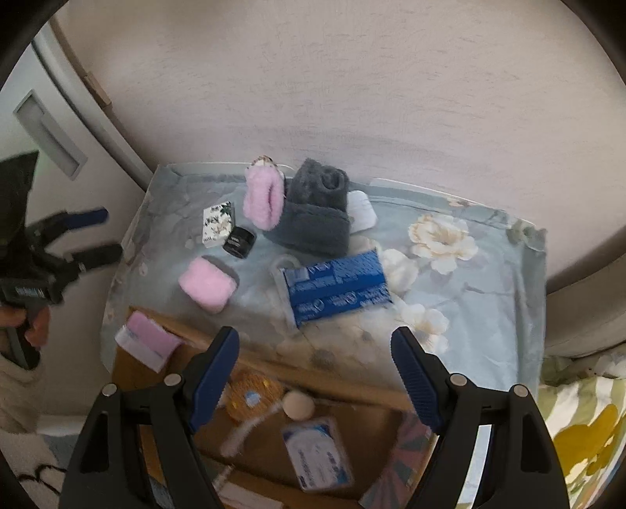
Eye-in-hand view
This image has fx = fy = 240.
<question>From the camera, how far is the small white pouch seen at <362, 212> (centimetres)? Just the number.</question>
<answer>32.2</answer>
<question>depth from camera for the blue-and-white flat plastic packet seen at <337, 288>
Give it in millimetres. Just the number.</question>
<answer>272</answer>
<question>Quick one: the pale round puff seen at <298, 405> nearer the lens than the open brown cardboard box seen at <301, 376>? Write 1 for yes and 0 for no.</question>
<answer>0</answer>
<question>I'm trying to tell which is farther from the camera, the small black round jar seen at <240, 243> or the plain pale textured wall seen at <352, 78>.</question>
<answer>small black round jar</answer>
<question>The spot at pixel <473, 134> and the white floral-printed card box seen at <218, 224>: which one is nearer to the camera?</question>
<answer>spot at pixel <473, 134></answer>
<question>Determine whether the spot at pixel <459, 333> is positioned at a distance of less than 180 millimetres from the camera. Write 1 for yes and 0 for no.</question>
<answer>0</answer>
